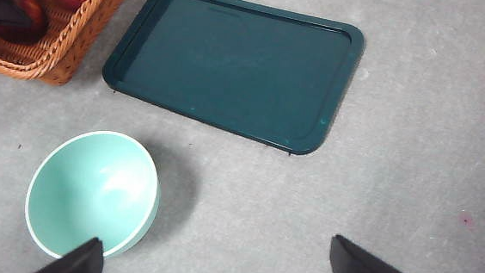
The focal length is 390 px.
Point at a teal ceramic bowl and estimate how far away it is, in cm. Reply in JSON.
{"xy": [93, 194], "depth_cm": 39.8}
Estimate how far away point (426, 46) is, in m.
0.41
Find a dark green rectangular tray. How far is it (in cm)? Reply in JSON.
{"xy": [236, 62], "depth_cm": 43.7}
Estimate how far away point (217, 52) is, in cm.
44.8
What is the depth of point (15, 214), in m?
0.41
